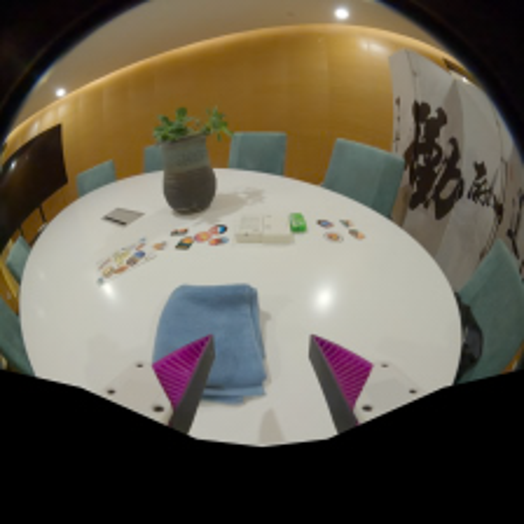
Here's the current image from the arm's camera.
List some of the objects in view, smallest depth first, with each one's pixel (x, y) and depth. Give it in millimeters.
- blue folded towel: [230, 314], 341 mm
- green plant: [167, 136], 512 mm
- colorful sticker: [335, 237], 572 mm
- colorful sticker: [202, 237], 586 mm
- dark gray vase: [188, 171], 601 mm
- gray flat card: [118, 216], 763 mm
- teal chair: [366, 174], 998 mm
- teal chair: [263, 153], 1414 mm
- teal chair: [153, 160], 1587 mm

